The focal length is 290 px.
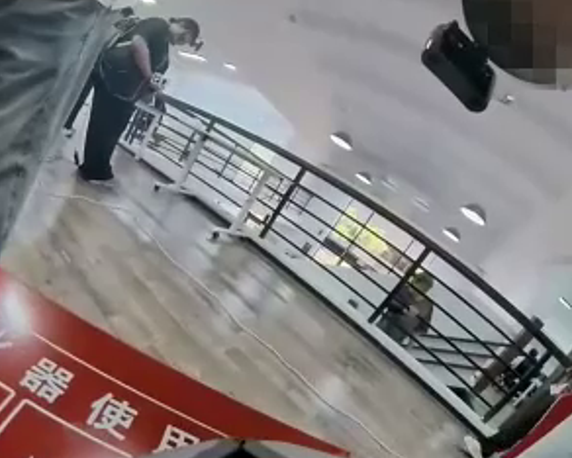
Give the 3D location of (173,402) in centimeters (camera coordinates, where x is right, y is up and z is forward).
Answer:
(-6.4, -9.9, 14.2)

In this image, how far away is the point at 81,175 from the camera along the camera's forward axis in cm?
206.0

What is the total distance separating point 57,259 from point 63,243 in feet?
0.505

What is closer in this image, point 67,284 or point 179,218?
point 67,284

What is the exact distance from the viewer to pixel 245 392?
38.24 inches

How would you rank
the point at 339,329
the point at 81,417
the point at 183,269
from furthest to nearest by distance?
the point at 339,329 → the point at 183,269 → the point at 81,417

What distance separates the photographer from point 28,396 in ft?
0.297

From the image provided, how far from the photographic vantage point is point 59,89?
497 mm

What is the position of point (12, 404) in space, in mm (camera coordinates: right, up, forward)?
(-122, -74, 82)

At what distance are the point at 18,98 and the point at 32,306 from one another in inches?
22.14

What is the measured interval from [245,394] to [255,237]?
2107mm

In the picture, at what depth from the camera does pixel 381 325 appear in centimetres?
276.3

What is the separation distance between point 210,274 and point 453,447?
206.4 centimetres

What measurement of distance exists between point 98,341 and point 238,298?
1.589m

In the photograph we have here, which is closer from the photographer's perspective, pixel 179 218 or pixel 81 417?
pixel 81 417

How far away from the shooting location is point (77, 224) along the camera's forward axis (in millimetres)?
1352

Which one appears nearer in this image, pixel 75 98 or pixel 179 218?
pixel 75 98

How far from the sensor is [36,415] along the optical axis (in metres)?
0.085

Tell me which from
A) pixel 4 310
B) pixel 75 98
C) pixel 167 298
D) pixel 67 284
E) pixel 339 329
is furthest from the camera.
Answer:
pixel 339 329

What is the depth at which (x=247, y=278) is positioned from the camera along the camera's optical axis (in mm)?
2092

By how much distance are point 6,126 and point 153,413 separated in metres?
0.656

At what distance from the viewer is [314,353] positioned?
1638 millimetres

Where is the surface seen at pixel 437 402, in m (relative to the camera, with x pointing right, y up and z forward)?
(1.386, -1.425, 2.200)
